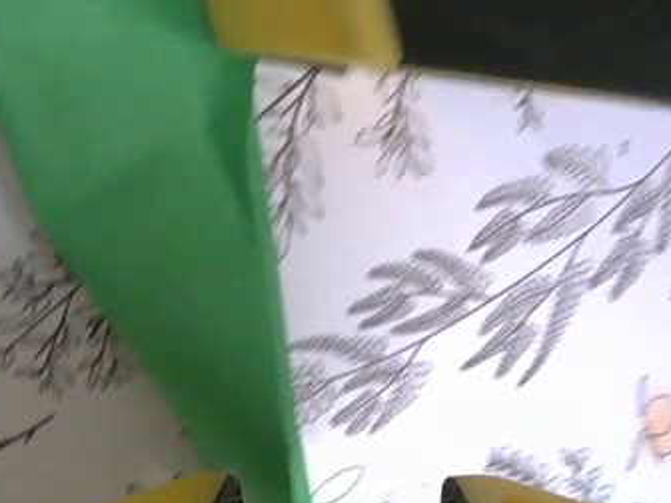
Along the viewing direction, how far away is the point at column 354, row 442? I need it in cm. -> 13.4 centimetres
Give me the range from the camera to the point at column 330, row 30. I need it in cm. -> 9.1 centimetres
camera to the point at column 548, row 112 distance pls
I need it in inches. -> 5.9 inches
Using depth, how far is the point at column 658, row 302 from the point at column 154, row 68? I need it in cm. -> 11.6 centimetres
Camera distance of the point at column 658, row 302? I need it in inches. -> 6.5 inches
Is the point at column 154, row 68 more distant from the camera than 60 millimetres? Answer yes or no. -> yes
